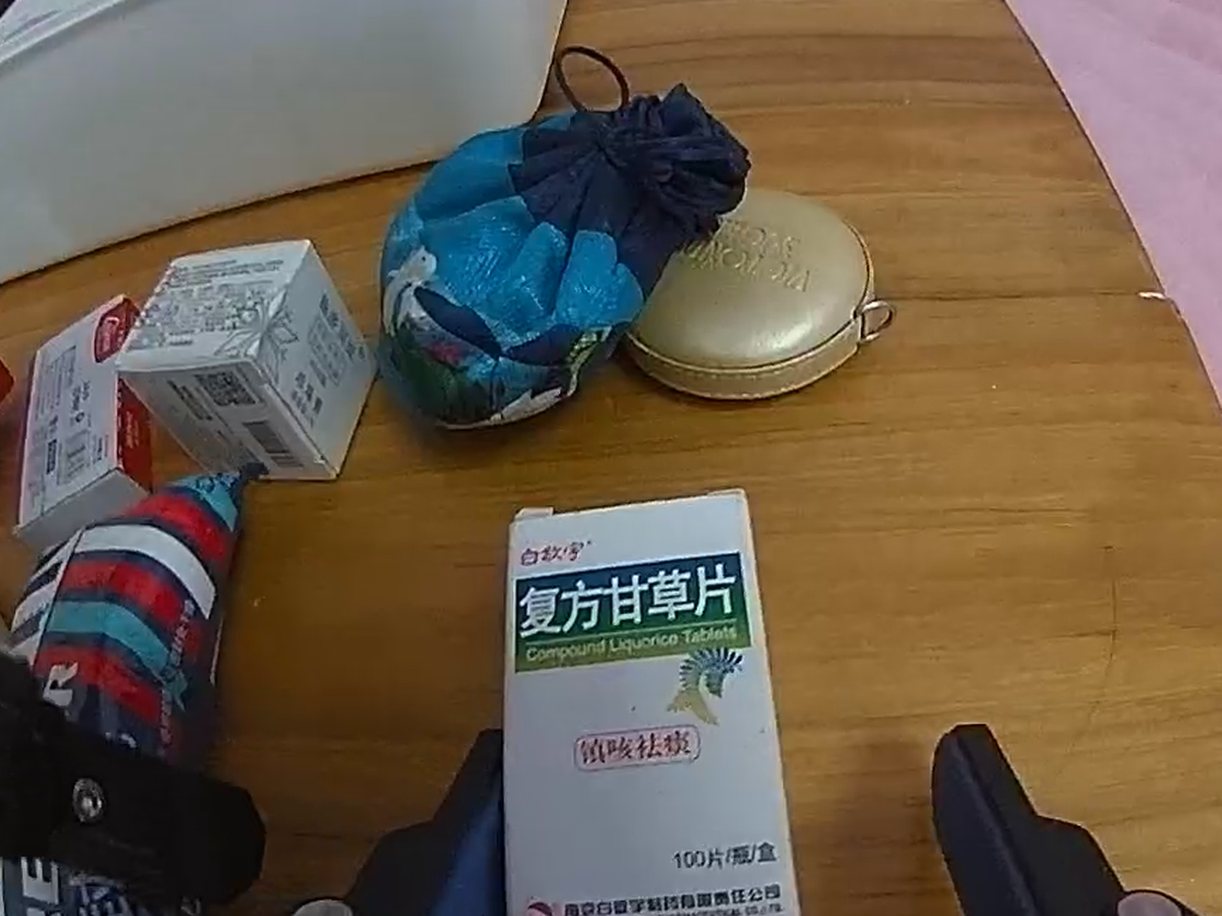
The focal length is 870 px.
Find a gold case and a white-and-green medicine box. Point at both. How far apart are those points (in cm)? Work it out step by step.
Gold case: at (764, 309), depth ≈ 16.0 cm
White-and-green medicine box: at (646, 726), depth ≈ 10.3 cm
Difference across the image ≈ 6.6 cm
Depth difference = 16.0 - 10.3 = 5.7 cm
Straight-line distance = √(difference across the image² + depth difference²) = √(6.6² + 5.7²) = 8.7 cm
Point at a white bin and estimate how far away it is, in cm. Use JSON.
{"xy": [277, 20], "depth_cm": 16.5}
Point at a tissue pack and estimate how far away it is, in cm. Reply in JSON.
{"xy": [129, 627], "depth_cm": 12.0}
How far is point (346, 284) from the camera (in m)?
0.199
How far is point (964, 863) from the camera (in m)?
0.099
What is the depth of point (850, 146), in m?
0.212
